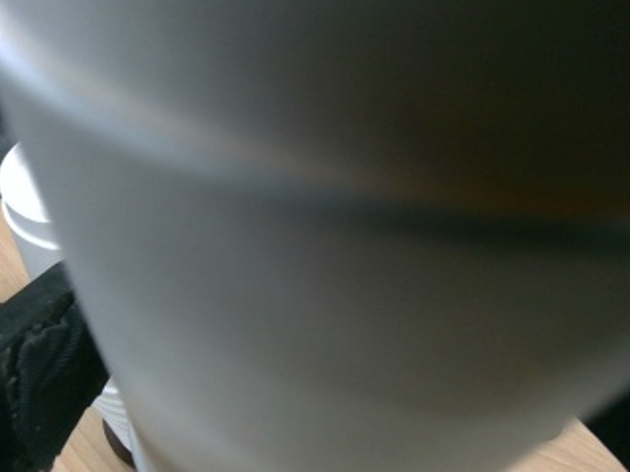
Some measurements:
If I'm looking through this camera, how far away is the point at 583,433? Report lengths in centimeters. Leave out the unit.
37.1
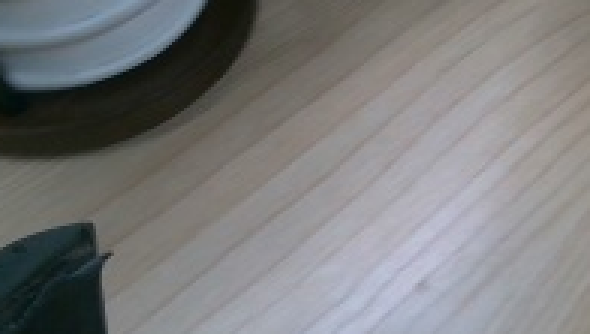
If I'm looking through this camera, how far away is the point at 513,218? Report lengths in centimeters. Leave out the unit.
15.4
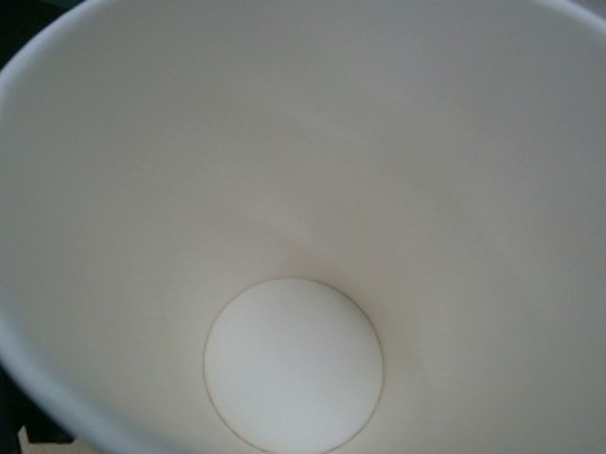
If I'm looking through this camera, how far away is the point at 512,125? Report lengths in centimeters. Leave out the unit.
7.4
